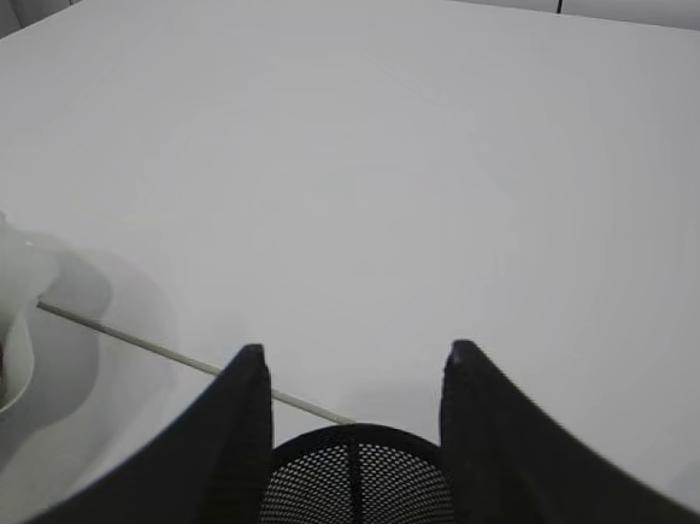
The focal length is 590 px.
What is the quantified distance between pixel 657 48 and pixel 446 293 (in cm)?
41.3

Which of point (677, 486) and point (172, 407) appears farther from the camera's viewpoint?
point (172, 407)

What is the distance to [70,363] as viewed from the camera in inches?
13.33

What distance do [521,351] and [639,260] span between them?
11.2 cm

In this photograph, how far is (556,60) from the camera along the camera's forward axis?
58.2 centimetres

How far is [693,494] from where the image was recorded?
0.268 m

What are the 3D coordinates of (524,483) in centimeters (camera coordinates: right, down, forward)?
(2.1, 2.6, 7.2)

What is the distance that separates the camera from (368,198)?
436 mm

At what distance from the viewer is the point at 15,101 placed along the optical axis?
0.577m

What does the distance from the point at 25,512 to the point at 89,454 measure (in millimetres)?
34

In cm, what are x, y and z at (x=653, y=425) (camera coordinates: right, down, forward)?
(14.8, 8.0, 29.3)

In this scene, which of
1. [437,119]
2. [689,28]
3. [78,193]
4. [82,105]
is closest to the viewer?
[78,193]

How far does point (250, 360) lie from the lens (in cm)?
10.9

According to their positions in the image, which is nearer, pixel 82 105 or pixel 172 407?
pixel 172 407

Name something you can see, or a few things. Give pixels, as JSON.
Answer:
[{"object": "glass plate", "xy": [1, 318]}, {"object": "black mesh pen holder", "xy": [357, 493]}]

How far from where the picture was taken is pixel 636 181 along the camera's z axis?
1.427 feet

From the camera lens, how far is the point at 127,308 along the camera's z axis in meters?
0.368

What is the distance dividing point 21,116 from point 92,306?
286 millimetres
